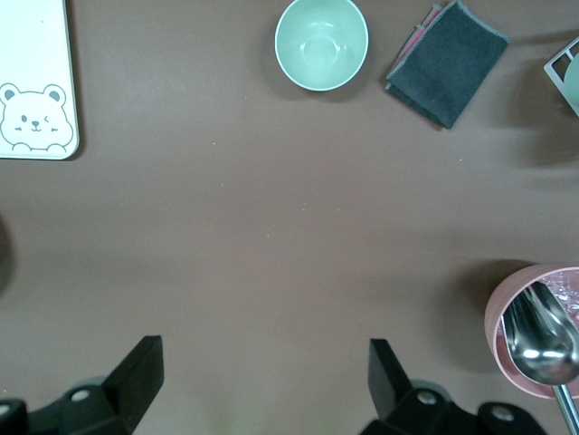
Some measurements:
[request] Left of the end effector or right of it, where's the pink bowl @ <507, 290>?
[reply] Hmm, right.
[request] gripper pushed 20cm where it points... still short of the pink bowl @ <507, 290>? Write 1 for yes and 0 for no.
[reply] 1
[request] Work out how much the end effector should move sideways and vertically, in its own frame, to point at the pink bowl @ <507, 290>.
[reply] The gripper should go 31.4cm to the right and 7.6cm down.
